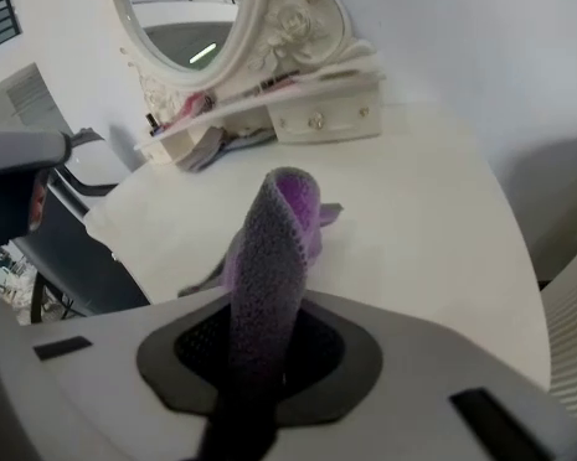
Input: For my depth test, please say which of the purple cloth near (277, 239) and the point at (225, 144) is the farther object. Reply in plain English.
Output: Out of the purple cloth near (277, 239) and the point at (225, 144), the one further from the camera is the point at (225, 144).
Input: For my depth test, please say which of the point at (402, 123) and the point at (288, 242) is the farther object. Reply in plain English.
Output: Out of the point at (402, 123) and the point at (288, 242), the one further from the camera is the point at (402, 123).
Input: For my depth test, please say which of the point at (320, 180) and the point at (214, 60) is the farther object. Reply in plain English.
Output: Out of the point at (320, 180) and the point at (214, 60), the one further from the camera is the point at (214, 60).
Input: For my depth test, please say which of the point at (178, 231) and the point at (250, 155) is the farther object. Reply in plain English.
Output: Out of the point at (178, 231) and the point at (250, 155), the one further from the camera is the point at (250, 155).
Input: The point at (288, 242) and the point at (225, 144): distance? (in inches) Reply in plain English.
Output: The 3D distance between the point at (288, 242) and the point at (225, 144) comes to 14.7 inches.
